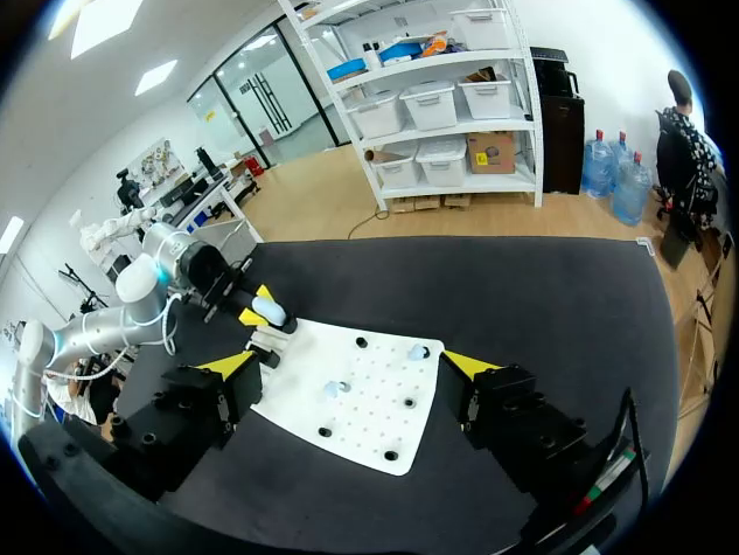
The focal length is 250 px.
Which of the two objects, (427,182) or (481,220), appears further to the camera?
(427,182)

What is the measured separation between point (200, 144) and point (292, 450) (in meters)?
5.357

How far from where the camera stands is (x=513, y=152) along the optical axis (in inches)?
48.29

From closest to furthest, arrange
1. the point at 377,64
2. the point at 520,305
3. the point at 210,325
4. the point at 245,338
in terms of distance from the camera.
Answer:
1. the point at 520,305
2. the point at 245,338
3. the point at 210,325
4. the point at 377,64

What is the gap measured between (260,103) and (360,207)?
2.957 metres

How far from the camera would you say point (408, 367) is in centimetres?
26.5

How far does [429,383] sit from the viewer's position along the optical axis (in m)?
0.244

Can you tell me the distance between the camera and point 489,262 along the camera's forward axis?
0.324m

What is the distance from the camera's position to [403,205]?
1.740 meters

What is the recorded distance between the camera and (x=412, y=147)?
4.965ft

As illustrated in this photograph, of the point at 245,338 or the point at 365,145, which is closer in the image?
the point at 245,338

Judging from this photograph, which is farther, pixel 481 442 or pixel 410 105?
pixel 410 105

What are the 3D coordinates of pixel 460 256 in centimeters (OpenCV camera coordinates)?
(13.5, -3.0, 34.9)

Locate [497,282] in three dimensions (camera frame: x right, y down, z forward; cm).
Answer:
(17.2, 0.7, 29.9)

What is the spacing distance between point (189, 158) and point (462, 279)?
5129 millimetres

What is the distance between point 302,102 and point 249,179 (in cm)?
150.8

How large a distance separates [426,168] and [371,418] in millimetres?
1491

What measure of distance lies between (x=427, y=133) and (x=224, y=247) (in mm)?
1233

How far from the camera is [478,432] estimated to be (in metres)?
0.065

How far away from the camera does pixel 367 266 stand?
0.403 m

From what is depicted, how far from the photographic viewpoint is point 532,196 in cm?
137.7

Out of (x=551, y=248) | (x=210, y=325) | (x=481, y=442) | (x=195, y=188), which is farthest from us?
(x=195, y=188)

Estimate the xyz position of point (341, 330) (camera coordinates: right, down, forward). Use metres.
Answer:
(-0.038, 0.072, 0.330)
